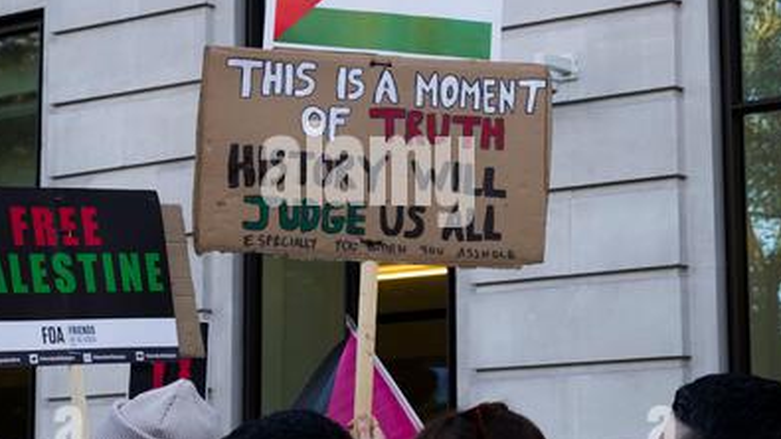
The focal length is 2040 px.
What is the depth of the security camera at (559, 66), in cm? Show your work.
Edge pixels: (534, 60), (577, 63)
Real size ≈ 22.1 cm
Size in the image = √((577 - 534)² + (63 - 60)²) = 43 px
Depth = focal length × real size / size in the image = 2040 × 22.1 / 43 = 1048.5 cm
